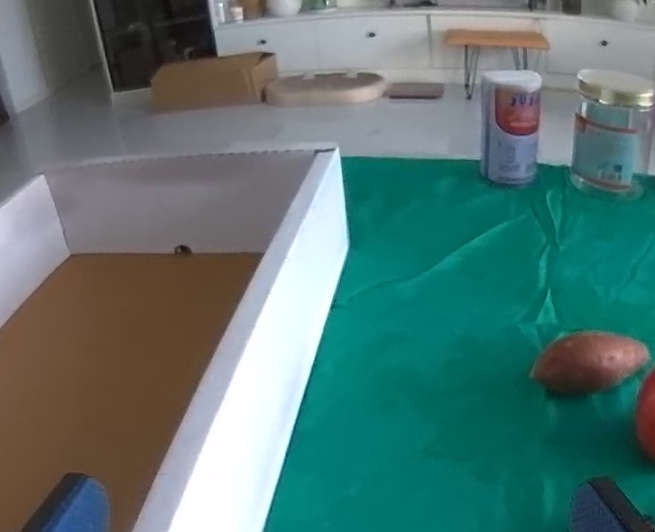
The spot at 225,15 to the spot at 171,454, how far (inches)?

122.5

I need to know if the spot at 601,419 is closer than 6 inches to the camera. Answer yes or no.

No.

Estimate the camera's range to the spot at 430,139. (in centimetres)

221.3

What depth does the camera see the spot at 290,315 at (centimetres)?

32.3

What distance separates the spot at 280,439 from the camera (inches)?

12.1

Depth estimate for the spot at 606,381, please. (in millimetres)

313

